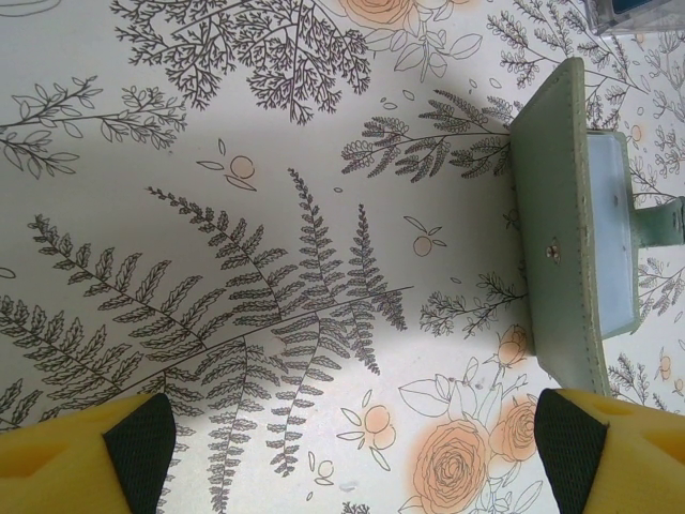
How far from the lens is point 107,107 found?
11.5 cm

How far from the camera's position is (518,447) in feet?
0.61

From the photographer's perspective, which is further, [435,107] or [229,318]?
[435,107]

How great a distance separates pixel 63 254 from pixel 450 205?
132 millimetres

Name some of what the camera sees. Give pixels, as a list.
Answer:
- card holder (551, 214)

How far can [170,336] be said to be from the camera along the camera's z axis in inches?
4.77

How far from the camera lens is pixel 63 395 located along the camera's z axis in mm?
109

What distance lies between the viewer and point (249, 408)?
0.13 meters

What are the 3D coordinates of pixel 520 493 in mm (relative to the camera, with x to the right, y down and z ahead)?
(78, 106, 185)

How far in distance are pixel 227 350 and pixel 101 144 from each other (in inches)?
2.72

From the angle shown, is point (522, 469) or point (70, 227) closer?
point (70, 227)

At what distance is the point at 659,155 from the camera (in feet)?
0.79

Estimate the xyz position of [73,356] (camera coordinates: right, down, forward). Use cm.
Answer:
(-7.3, 2.6, 11.0)

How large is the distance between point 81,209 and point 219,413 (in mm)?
71

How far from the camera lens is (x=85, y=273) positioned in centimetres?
11.2

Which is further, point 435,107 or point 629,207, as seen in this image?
point 629,207

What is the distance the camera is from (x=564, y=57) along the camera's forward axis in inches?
7.97

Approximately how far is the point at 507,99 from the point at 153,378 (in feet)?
0.58
